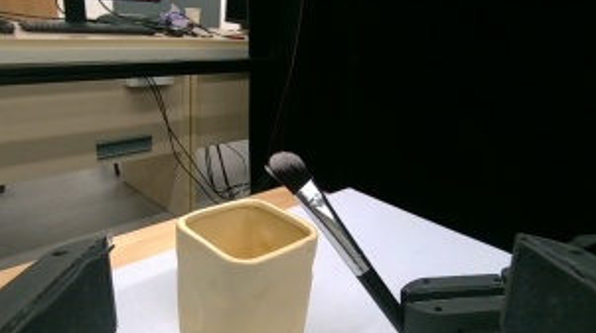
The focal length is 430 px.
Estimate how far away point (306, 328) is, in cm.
38.0
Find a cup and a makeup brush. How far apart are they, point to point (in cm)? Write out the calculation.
Cup: pixel (247, 243), depth ≈ 35.9 cm
Makeup brush: pixel (285, 168), depth ≈ 14.8 cm
Gap in the image plane ≈ 3.8 cm
Depth gap = 35.9 - 14.8 = 21.1 cm
Distance = sqrt(gap in the image plane^2 + depth gap^2) = sqrt(3.8^2 + 21.1^2) = 21.4 cm
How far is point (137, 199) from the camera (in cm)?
205.1
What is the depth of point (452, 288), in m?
0.170
